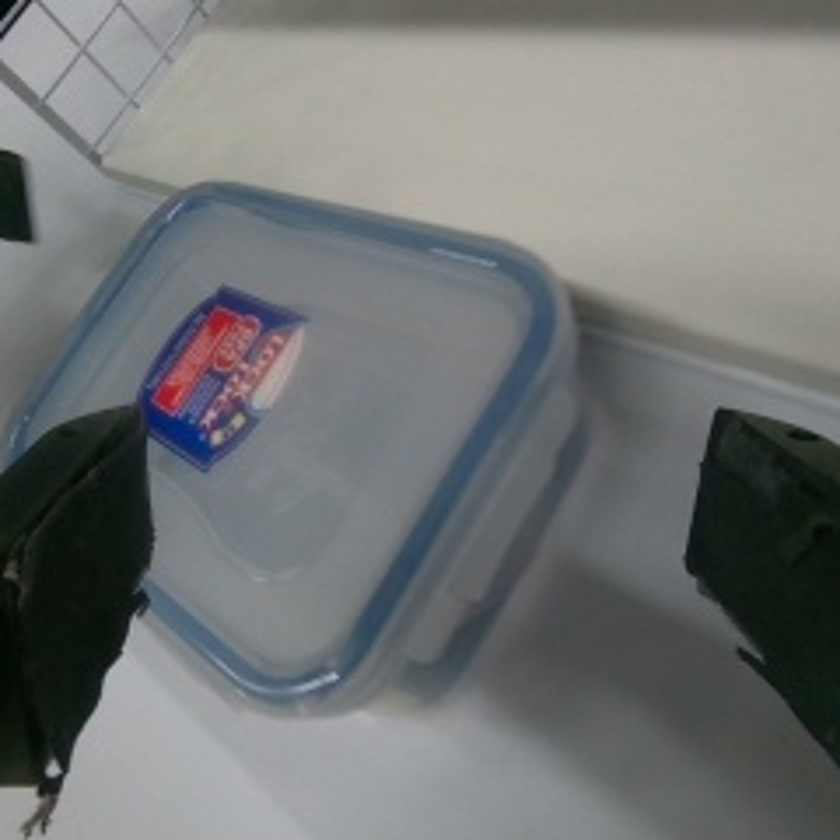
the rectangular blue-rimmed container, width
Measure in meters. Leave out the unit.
0.121
